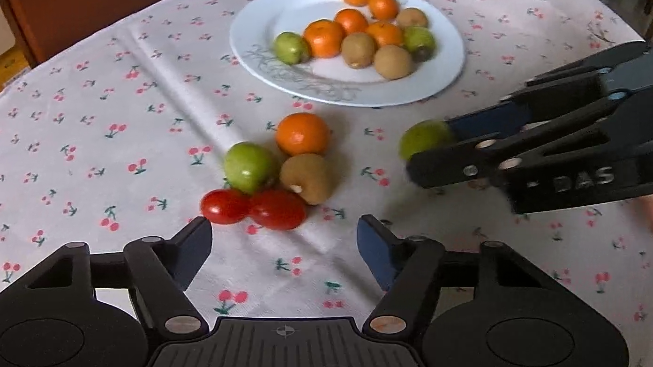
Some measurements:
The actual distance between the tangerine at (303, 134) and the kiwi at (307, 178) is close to 28 millimeters.
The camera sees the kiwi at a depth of 184 millimeters.
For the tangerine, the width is 33 millimeters.
